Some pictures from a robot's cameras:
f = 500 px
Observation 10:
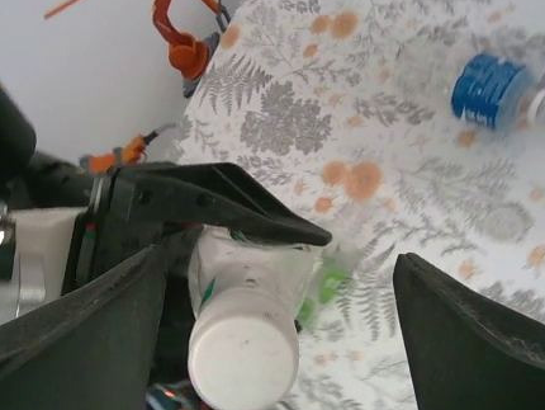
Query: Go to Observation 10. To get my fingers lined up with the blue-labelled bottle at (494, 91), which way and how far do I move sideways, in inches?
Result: 7.2 in to the right, approximately.
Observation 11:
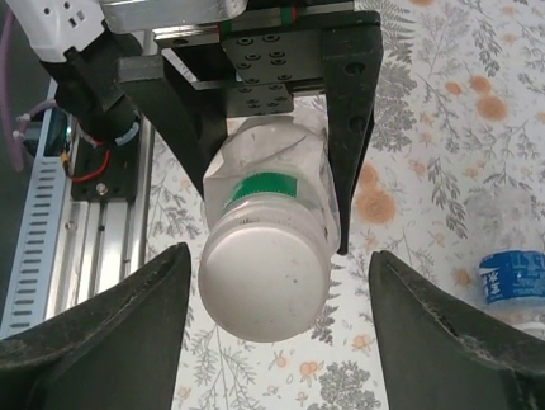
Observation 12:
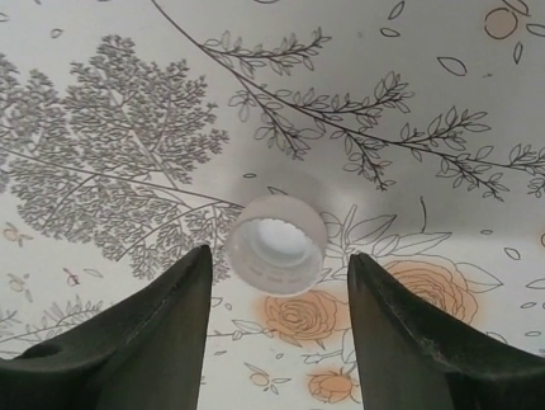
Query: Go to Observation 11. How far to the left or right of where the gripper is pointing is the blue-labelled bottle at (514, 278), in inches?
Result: Maybe 8.6 in to the right.
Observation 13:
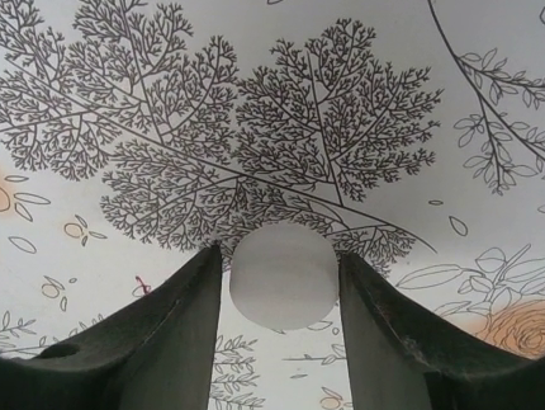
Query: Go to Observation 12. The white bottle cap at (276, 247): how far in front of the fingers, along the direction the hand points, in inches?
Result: About 0.3 in along the axis.
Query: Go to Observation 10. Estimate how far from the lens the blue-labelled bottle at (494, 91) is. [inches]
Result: 17.1 in or so.
